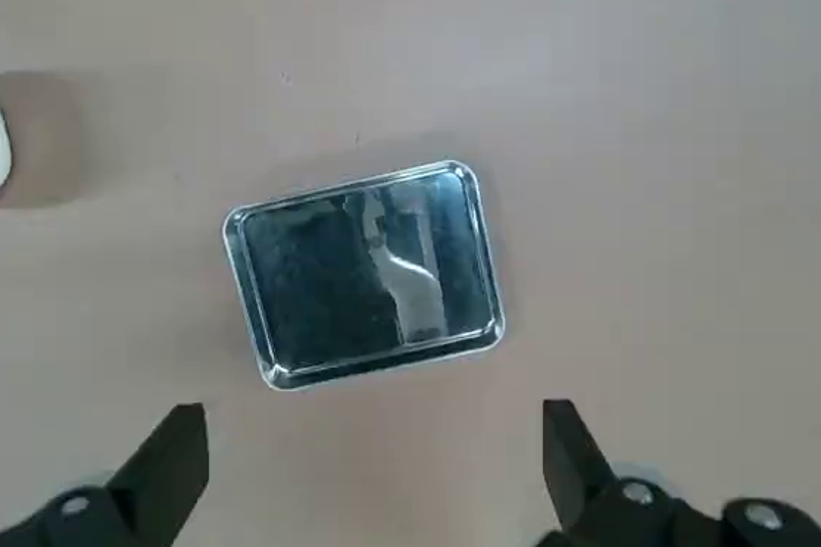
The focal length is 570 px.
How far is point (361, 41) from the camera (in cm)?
57.7
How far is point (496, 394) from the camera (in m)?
0.62
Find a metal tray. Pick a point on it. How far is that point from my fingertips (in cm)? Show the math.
Where the fingertips would meet: pixel (379, 405), depth ≈ 15.6 cm
Metal tray: pixel (365, 275), depth ≈ 59.9 cm
Ahead = object depth - fingertip depth = 59.9 - 15.6 = 44.3 cm
Right of the fingertips ≈ -3.9 cm
Down from the fingertips ≈ 1.9 cm
Distance = √(ahead² + right² + down²) = √(44.3² + (-3.9)² + 1.9²) = 44.5 cm
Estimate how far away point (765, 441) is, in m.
0.63
